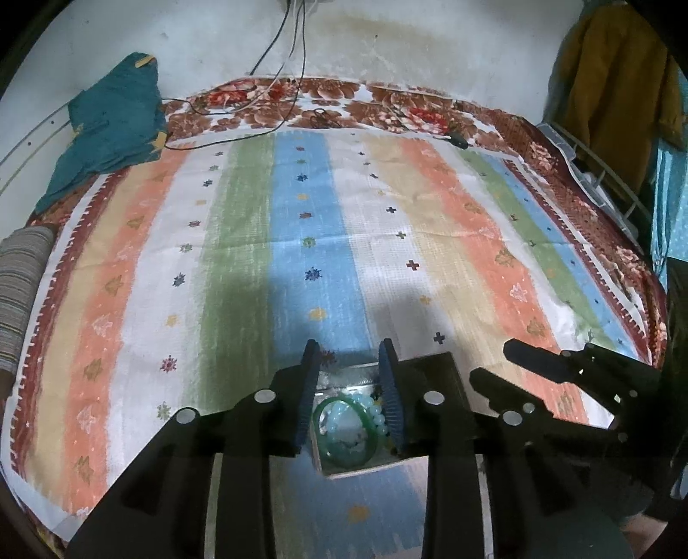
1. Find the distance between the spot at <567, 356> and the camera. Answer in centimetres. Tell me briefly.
The spot at <567, 356> sits 12.6 cm from the camera.
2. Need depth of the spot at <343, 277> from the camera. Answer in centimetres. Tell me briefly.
The range from the camera to the spot at <343, 277> is 35.0 cm.
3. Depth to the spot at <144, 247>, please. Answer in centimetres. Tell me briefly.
The spot at <144, 247> appears at a camera distance of 32.8 cm.
